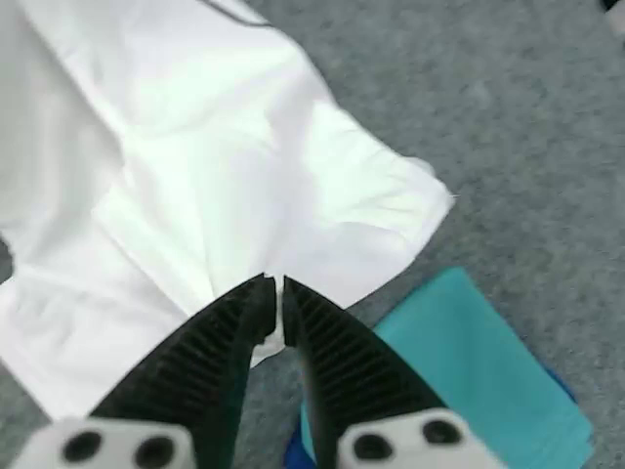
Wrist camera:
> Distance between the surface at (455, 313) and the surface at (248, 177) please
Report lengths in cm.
14.8 centimeters
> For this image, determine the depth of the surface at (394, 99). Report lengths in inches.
10.5 inches
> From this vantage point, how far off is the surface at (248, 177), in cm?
21.8 centimeters
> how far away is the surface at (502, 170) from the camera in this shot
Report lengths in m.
0.293 meters
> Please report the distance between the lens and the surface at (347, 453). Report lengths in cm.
7.4 centimeters
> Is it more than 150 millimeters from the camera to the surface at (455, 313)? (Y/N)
Y
